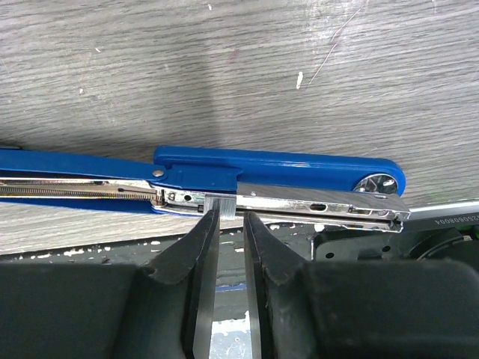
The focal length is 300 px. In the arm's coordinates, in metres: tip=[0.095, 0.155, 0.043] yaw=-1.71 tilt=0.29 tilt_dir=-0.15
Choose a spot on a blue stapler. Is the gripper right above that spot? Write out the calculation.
Blue stapler: pixel (348, 192)
Spot straight below the gripper: (231, 208)
Gap right in the image ≈ 0.066 m
Gap up in the image ≈ 0.001 m
Image right, in the arm's axes = (cos(yaw), sin(yaw)) = (cos(-1.71), sin(-1.71)) = (-0.139, -0.990)
Image up, in the arm's axes = (-sin(yaw), cos(yaw)) = (0.990, -0.139)
Move = gap right × image right + gap up × image up = 0.066 × (-0.139, -0.990) + 0.001 × (0.990, -0.139) = (-0.008, -0.065) m
Goal = tip + move = (0.095, 0.155) + (-0.008, -0.065) = (0.087, 0.090) m
Length of the move = √((-0.008)² + (-0.065)²) = 0.065 m
Lined up (within 0.02 m)? 0.065 ≥ 0.02, so no
